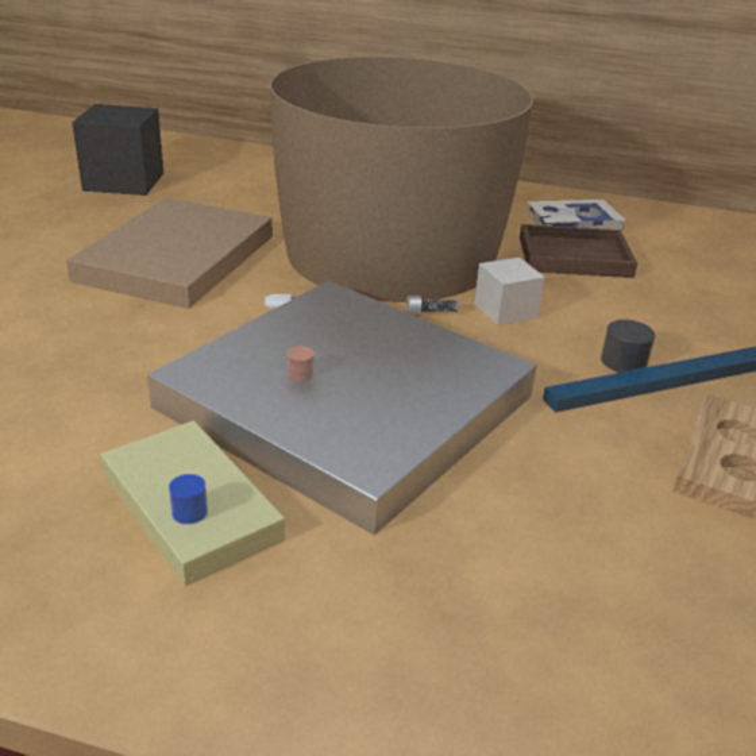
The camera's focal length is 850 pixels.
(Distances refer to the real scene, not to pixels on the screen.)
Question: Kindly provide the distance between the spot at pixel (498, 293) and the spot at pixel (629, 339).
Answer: Around 121 mm

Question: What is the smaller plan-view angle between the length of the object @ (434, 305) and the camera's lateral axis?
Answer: Around 7 degrees

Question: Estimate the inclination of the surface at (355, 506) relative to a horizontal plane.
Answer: Around 90 degrees

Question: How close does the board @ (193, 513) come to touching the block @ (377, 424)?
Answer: Around 7 mm

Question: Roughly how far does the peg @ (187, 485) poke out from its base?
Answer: Around 21 mm

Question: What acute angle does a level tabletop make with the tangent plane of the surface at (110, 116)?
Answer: Around 0 degrees

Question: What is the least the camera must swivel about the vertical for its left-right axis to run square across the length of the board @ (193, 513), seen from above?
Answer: Around 39 degrees

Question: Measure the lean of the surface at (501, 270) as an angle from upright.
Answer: Around 89 degrees

